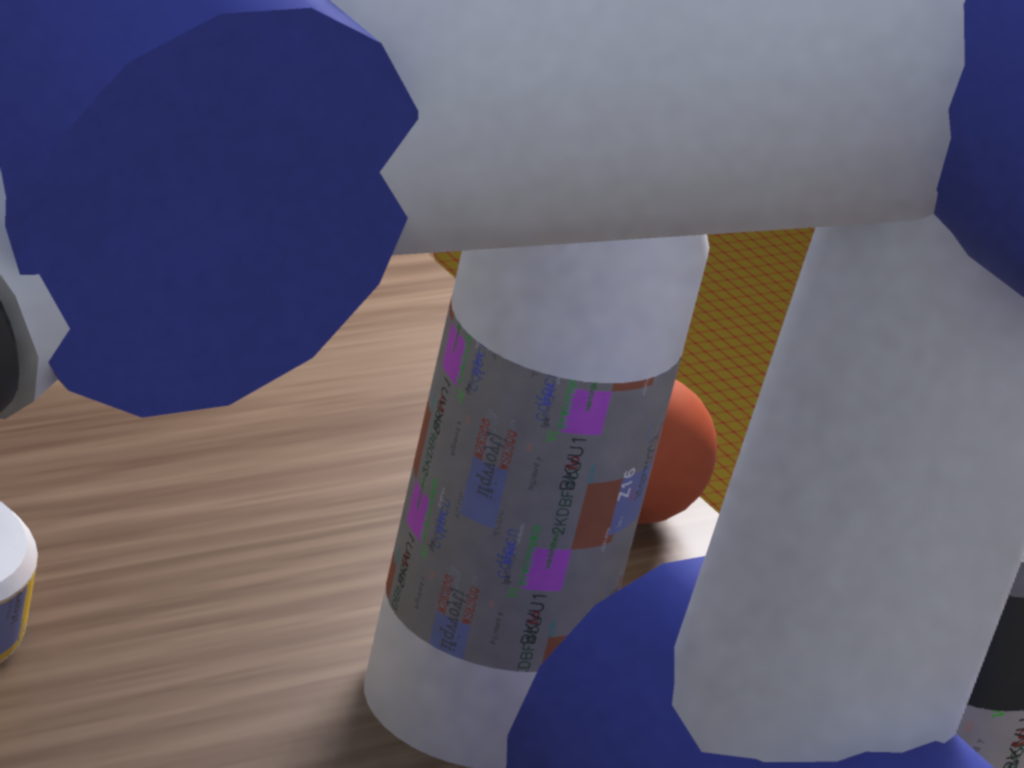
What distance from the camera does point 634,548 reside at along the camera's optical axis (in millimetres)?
1334

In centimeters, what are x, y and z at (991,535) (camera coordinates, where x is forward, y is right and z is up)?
(94.7, 12.6, -4.0)

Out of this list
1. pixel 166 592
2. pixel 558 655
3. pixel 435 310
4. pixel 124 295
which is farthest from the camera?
pixel 435 310

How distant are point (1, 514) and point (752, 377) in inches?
85.85

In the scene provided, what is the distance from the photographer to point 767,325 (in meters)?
3.44

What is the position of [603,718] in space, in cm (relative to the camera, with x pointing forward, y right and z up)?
(100.7, 2.6, -9.4)

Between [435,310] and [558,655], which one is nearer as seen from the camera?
[558,655]

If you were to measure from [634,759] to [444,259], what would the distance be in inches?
95.94

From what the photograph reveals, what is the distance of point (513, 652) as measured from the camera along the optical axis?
3.832 ft

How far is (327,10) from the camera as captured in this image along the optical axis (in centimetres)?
81.6

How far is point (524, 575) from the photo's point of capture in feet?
3.78

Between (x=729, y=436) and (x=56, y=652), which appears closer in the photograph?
(x=56, y=652)

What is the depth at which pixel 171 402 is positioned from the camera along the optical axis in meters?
0.84

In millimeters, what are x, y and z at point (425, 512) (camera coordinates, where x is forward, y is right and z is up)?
(1163, -28, -42)

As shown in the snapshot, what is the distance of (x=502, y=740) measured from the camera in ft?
3.89

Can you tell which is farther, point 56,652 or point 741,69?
point 56,652

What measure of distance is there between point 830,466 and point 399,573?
0.27 metres

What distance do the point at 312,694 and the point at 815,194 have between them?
386 millimetres

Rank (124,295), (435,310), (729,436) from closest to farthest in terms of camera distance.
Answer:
(124,295)
(435,310)
(729,436)

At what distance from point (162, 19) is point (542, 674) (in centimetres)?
29.8

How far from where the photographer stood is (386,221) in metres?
0.85

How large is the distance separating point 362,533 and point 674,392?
0.417ft

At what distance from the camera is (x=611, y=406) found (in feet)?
3.70
